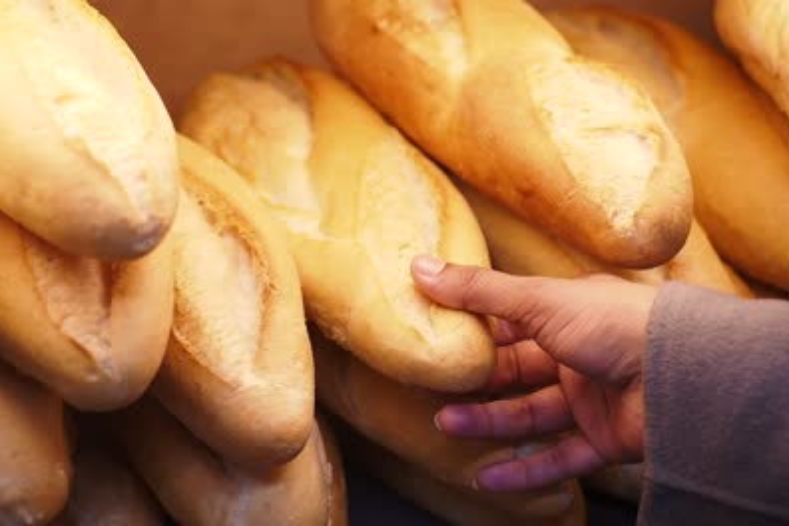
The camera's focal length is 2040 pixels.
depth of the baguette at 351,218 (inches): 40.6
excess range of the spot at pixel 686,66 relative to the spot at pixel 592,150 (inches): 6.4
distance camera to the spot at pixel 620,327 (inches): 38.8
the spot at pixel 395,305 distance from lens (inches): 39.1
